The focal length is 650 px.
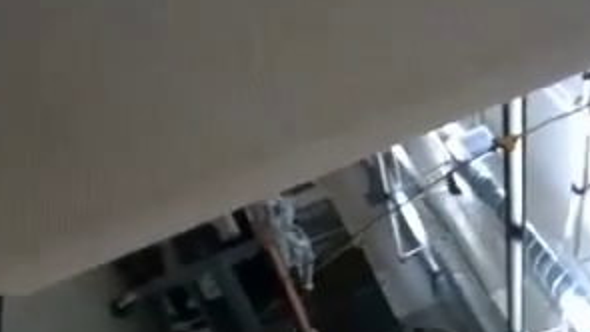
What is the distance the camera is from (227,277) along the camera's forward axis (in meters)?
3.865

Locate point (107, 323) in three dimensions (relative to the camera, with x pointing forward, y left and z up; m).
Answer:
(3.413, 1.012, -0.845)

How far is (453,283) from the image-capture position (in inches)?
189.49

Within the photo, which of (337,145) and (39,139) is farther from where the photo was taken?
(337,145)

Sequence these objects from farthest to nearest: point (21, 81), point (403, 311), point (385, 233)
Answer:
point (385, 233) > point (403, 311) > point (21, 81)

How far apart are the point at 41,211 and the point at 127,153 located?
0.019 m

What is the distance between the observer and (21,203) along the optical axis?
0.388 feet

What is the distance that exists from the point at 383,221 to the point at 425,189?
45.1cm

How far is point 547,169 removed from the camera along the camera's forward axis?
4052mm

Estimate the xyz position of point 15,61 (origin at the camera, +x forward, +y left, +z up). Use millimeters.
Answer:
(106, 45, 17)

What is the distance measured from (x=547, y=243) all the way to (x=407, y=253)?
4.071 ft

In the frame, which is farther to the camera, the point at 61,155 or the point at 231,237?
the point at 231,237

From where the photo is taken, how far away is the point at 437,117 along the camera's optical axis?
0.139 m

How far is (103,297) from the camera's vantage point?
11.653 ft

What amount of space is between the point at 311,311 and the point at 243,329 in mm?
942

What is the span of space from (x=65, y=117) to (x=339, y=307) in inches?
196.83

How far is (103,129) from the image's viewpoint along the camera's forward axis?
11.7 centimetres

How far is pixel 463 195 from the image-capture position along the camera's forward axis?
482.5cm

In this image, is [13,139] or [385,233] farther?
[385,233]

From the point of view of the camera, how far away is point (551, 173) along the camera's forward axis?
402.0cm

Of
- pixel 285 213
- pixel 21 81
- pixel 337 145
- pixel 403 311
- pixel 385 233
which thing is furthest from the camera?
pixel 385 233

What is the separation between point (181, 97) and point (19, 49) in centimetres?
2.7

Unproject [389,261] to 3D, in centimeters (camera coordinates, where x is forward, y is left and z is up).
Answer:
(521.5, -76.2, -77.7)
